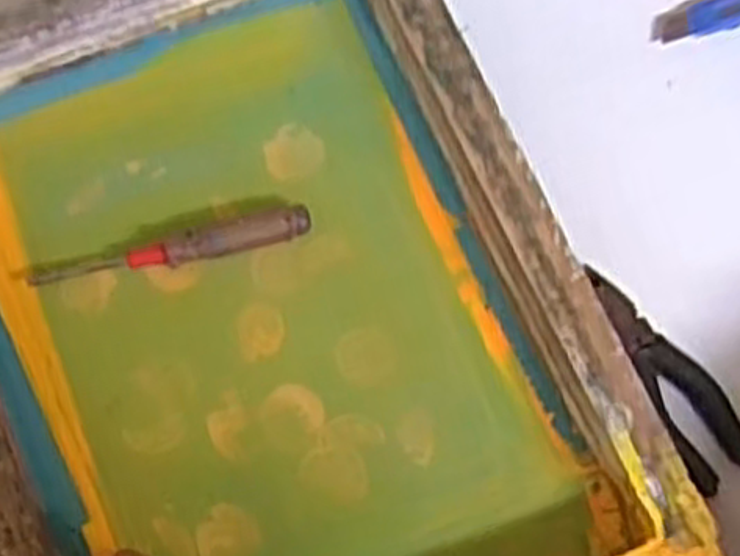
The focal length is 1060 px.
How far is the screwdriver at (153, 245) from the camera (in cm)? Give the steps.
Opposite edges: (28, 284), (311, 214)
Actual size parallel to the image plane ≈ 17.5 cm
Size in pixels = √((311 − 28)² + (284 − 214)²) = 292 px
Depth = focal length × actual size / size in pixels = 1060 × 17.5 / 292 = 63.5 cm
